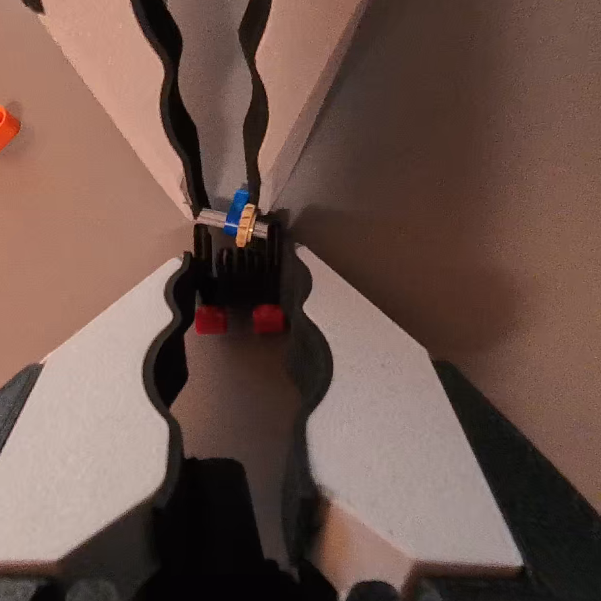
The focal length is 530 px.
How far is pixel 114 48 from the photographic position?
0.344ft

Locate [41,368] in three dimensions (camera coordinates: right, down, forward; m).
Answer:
(-0.045, 0.012, 0.087)

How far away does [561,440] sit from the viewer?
0.472ft

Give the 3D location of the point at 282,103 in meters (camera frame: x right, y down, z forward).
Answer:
(-0.005, -0.043, 0.118)

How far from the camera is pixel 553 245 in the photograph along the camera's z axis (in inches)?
5.90

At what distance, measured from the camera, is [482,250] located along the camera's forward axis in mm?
151

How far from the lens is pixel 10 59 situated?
6.61 inches

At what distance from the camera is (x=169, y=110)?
116 millimetres

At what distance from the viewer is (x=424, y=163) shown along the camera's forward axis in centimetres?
15.5

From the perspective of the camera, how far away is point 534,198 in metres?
0.15

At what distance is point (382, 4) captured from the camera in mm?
161

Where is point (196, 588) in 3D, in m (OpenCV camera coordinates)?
(-0.030, 0.080, 0.143)

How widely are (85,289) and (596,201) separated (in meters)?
0.14
